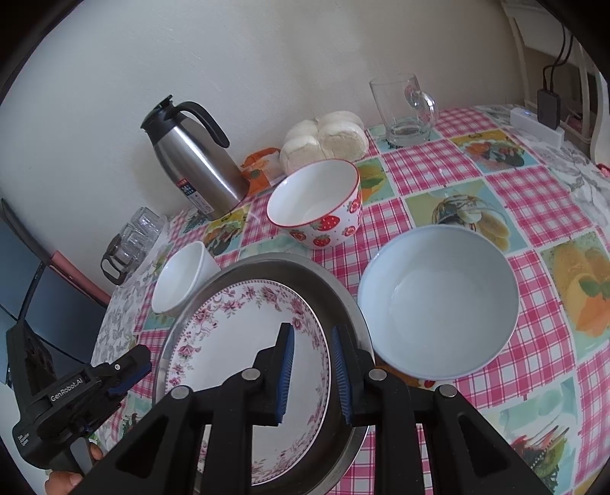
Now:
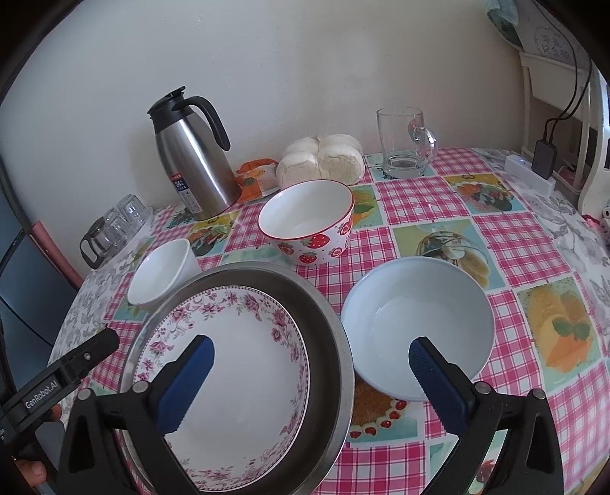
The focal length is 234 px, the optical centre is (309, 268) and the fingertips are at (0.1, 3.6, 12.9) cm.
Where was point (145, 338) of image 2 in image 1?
[172, 343]
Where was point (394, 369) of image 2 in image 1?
[417, 348]
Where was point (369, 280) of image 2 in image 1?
[384, 255]
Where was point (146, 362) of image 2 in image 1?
[176, 367]
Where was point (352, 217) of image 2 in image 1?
[361, 193]
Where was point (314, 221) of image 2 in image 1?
[322, 204]
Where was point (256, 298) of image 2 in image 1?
[273, 290]
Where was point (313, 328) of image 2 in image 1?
[331, 313]
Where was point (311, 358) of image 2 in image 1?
[330, 344]
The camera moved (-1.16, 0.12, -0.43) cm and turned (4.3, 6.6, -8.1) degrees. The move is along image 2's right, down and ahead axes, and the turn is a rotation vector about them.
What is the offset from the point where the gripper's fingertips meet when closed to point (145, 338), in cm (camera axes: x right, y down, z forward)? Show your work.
Same point in image 1: (172, 343)
Lens distortion: too large to triangulate
Depth ≈ 19.8 cm
Right of the camera ≈ -17.6 cm
Down from the camera ≈ 7.5 cm
From the fingertips = (right, down, depth) − fingertips = (-17.6, 7.5, 19.8) − (0.1, 3.6, 12.9) = (-17.7, 3.9, 6.9) cm
Between the fingers? no
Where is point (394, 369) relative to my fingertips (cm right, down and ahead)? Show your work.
Same point in image 1: (417, 348)
Lens distortion: too large to triangulate
Depth ≈ 15.6 cm
Right of the camera ≈ 6.3 cm
Down from the camera ≈ 7.6 cm
From the fingertips = (right, down, depth) − fingertips = (6.3, 7.6, 15.6) − (0.1, 3.6, 12.9) = (6.2, 4.0, 2.7) cm
Between the fingers? no
